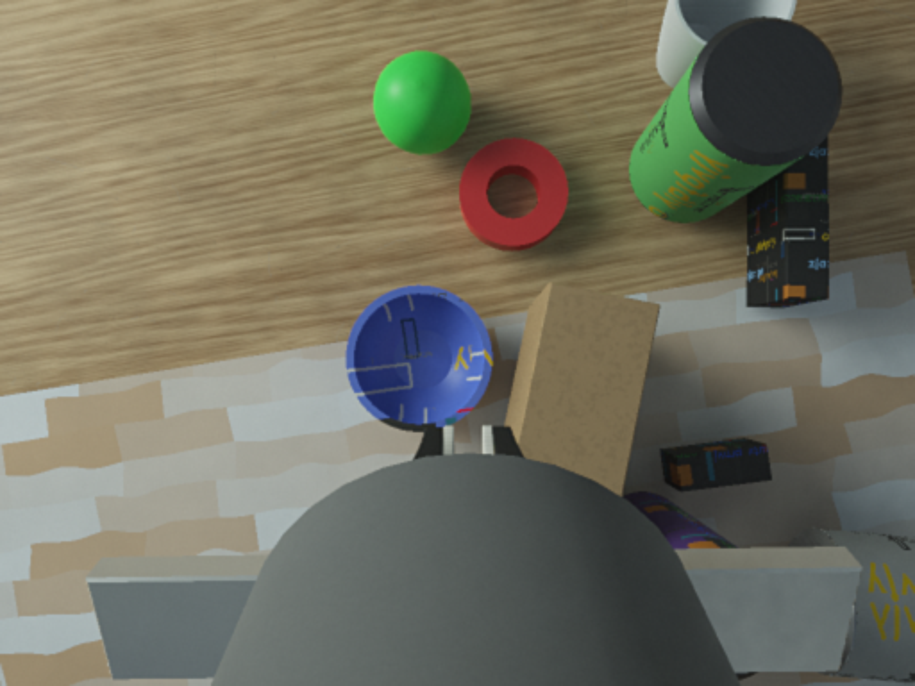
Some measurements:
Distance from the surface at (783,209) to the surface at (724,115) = 95 mm
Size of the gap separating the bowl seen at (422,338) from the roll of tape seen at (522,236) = 40 mm
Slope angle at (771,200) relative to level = 90°
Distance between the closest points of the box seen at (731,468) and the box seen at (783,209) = 79 mm
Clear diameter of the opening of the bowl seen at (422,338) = 74 mm
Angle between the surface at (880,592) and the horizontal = 26°
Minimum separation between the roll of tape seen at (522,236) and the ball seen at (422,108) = 13 mm
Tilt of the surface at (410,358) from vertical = 90°
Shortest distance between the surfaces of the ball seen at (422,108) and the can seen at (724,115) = 99 mm
